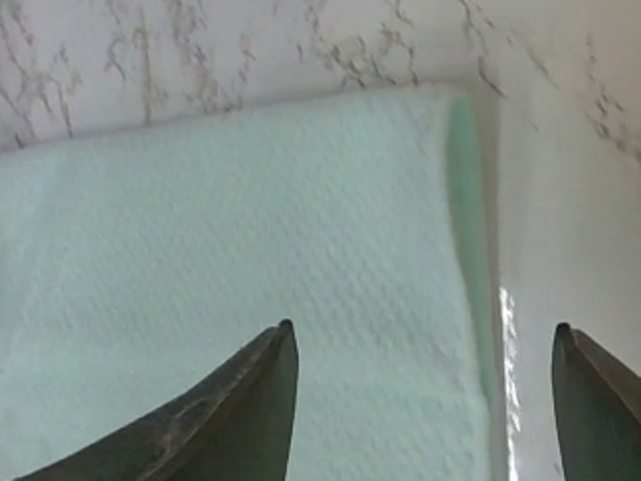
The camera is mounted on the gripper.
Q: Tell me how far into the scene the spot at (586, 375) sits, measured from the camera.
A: ~0.114 m
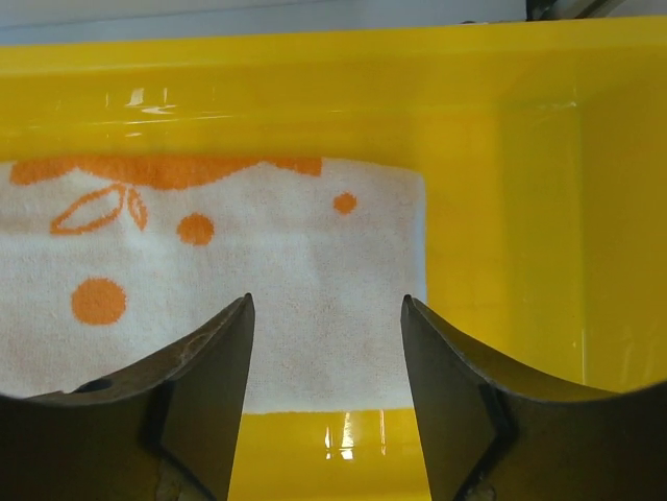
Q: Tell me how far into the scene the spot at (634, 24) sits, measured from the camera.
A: ~0.165 m
